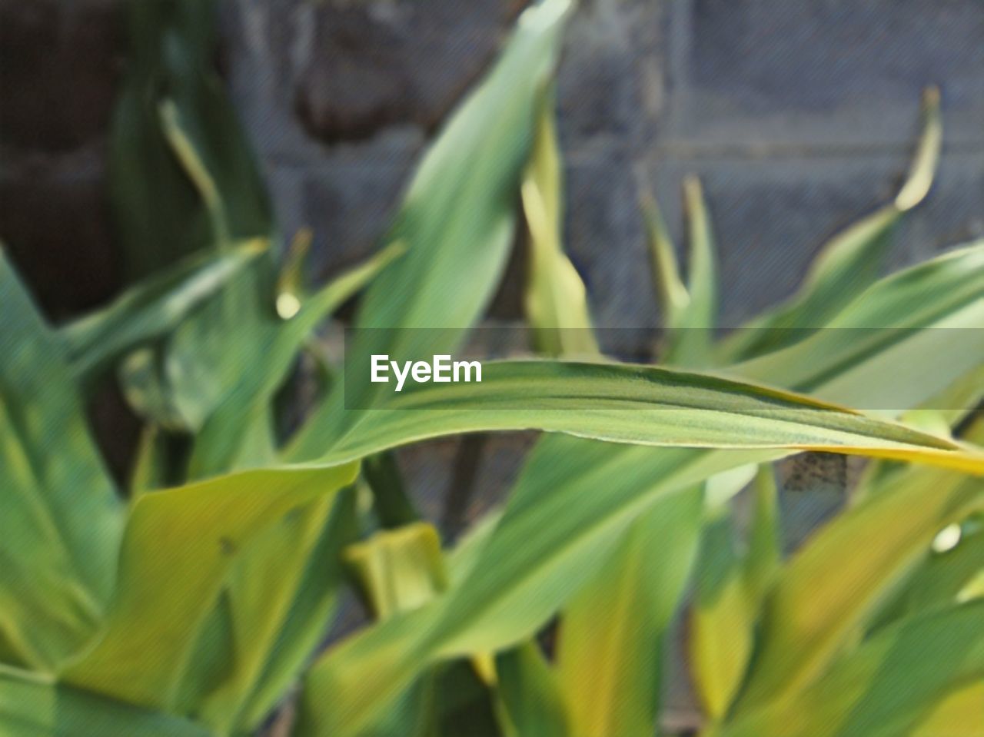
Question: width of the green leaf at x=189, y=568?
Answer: 2.1 inches.

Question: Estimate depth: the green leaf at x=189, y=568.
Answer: 26.4 inches.

